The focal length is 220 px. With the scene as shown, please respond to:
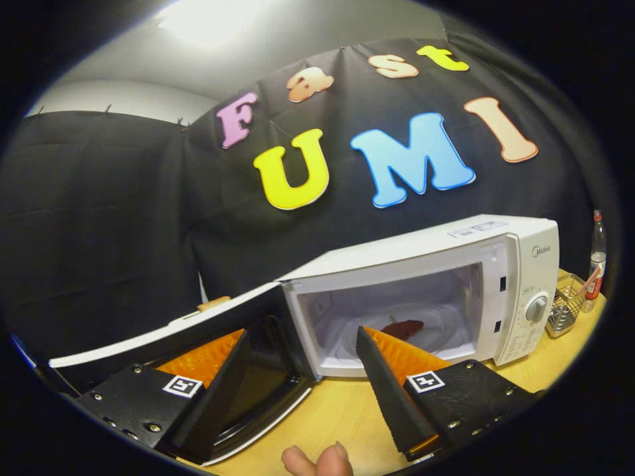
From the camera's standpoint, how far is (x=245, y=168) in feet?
2.78

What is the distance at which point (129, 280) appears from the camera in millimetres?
609

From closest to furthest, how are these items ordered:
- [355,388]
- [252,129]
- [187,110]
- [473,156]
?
[355,388]
[473,156]
[252,129]
[187,110]

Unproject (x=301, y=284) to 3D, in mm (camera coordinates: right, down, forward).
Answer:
(-19, 68, 270)

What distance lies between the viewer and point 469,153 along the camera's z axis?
0.48 metres

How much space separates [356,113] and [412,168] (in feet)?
1.05

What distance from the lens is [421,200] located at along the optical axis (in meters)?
0.57

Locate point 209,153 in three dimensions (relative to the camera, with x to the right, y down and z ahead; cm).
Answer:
(-54.4, -50.9, 93.5)

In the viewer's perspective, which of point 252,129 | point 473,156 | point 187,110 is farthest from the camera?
point 187,110

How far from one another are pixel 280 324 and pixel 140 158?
1155 mm

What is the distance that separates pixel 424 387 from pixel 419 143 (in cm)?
70.1

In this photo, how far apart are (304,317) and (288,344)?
2.02 inches

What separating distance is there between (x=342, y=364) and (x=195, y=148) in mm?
1274

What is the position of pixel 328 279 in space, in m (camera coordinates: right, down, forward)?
(0.014, 0.058, 0.258)

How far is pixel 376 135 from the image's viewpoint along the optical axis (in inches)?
24.56

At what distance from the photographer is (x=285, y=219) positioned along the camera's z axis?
0.76 meters

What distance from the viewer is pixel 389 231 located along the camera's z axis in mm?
617

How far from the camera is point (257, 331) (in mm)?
227

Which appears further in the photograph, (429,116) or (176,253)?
(176,253)

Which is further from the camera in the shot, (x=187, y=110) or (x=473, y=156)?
(x=187, y=110)

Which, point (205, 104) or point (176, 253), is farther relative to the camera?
point (205, 104)

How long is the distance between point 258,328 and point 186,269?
2.682 ft

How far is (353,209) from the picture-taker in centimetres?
66.3
